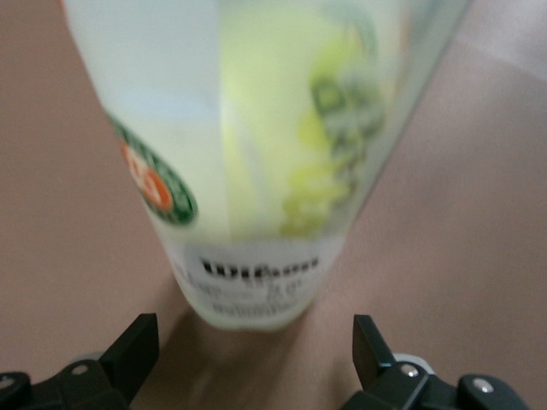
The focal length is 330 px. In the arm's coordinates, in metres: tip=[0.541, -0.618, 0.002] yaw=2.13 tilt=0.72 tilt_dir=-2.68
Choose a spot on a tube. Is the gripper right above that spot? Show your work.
Tube: at (256, 153)
Going straight down, the gripper lands at: (255, 333)
Gap right in the picture ≈ -0.003 m
Gap up in the picture ≈ 0.004 m
Picture right, in the arm's axes = (cos(yaw), sin(yaw)) = (cos(2.13), sin(2.13)) = (-0.531, 0.848)
Picture up, in the arm's axes = (-sin(yaw), cos(yaw)) = (-0.848, -0.531)
Move = gap right * picture right + gap up * picture up = -0.003 * (-0.531, 0.848) + 0.004 * (-0.848, -0.531) = (-0.002, -0.005) m
Target = tip + move = (0.541, -0.618) + (-0.002, -0.005) = (0.539, -0.623) m
Length of the move = sqrt((-0.002)^2 + (-0.005)^2) = 0.005 m
Lined up (within 0.02 m)? 0.005 < 0.02, so yes
